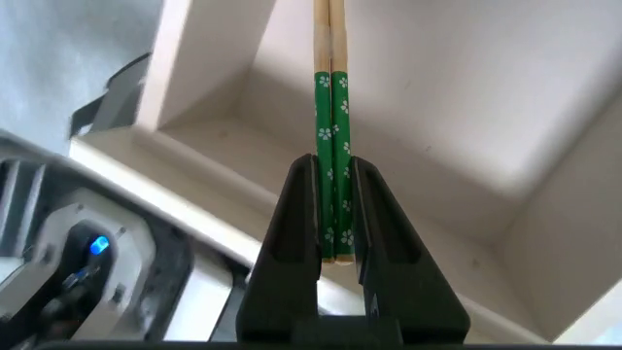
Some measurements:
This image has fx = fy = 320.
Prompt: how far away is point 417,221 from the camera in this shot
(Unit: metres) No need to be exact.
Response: It's roughly 0.35 m from the lens.

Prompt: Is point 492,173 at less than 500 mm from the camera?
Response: Yes

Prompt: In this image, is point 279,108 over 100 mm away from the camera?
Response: Yes

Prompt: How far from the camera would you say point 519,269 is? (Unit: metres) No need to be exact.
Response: 0.28 m from the camera.

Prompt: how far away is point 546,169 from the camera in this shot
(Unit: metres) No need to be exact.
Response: I'd say 0.30 m.

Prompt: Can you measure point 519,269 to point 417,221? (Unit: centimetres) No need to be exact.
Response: Straight line: 10 cm.

